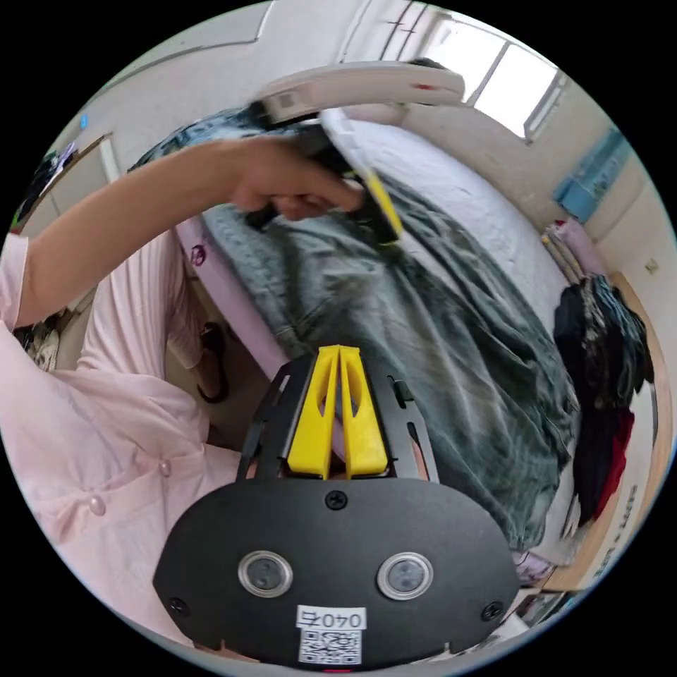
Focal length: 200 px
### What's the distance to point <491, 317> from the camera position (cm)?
Around 25.2 cm

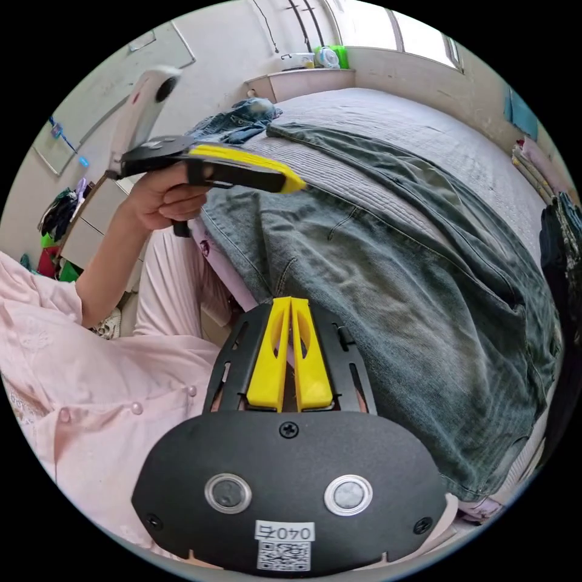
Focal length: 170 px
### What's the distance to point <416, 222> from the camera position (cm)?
Around 19.8 cm

